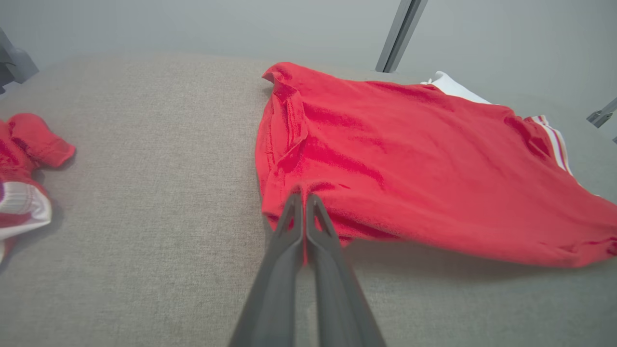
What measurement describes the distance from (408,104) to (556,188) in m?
0.212

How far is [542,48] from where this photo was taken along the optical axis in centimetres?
69.5

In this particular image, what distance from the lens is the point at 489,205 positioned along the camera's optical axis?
24.9 cm

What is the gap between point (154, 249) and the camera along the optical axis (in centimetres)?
17.7

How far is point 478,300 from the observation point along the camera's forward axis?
199mm

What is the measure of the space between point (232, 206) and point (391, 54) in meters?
0.712

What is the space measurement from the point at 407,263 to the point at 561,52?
1.015 metres

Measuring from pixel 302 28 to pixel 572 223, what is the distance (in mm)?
649

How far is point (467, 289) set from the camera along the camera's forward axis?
0.202 metres

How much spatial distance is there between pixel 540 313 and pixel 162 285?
0.317m

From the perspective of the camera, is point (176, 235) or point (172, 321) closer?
point (172, 321)

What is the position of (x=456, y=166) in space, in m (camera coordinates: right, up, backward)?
(0.173, 0.022, -0.274)

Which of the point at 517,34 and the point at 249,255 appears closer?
the point at 249,255

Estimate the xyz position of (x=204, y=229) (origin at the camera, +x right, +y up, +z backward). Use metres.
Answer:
(-0.085, -0.036, -0.191)

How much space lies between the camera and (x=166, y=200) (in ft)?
0.655

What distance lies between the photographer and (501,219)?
0.781 feet

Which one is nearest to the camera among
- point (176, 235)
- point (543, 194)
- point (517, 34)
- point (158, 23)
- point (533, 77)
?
point (176, 235)

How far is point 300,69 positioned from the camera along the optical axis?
302 mm

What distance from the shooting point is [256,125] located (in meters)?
0.269

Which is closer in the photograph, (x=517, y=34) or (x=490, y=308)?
(x=490, y=308)

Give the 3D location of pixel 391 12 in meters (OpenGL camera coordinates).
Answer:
(0.214, 0.448, -0.597)

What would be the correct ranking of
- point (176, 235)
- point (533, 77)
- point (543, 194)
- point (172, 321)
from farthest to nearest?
point (533, 77) > point (543, 194) > point (176, 235) > point (172, 321)

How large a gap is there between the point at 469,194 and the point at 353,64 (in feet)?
1.889
